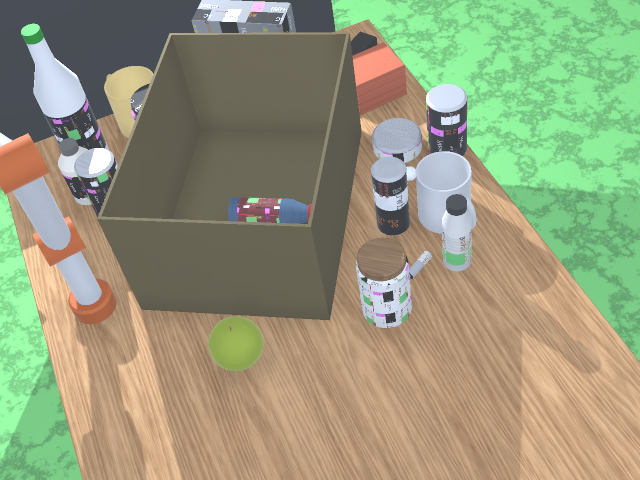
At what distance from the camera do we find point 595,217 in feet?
7.507

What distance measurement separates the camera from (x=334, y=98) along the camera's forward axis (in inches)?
52.38

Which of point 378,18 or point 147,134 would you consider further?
point 378,18

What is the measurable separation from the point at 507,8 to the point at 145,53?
138.1 centimetres

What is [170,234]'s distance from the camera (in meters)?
1.239

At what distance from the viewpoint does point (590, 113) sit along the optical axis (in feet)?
8.270

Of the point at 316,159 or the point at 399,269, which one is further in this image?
the point at 316,159

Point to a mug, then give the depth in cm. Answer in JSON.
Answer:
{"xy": [441, 177], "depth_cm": 144.3}

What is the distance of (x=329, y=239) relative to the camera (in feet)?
4.326

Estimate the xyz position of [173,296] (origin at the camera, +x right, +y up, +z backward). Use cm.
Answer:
(-22.2, -8.6, -136.2)

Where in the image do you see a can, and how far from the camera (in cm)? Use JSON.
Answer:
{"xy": [397, 139], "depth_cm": 152.1}

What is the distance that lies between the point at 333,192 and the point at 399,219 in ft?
0.424

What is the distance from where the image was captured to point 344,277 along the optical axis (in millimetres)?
1396

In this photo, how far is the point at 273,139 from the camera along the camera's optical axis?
1604 millimetres

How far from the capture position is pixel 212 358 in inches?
50.85

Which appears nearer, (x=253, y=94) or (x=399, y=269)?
(x=399, y=269)

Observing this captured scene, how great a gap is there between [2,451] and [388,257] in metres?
1.260

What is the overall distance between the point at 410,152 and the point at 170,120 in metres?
0.403

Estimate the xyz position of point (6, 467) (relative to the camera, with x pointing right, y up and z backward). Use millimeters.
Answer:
(-714, -518, -2046)
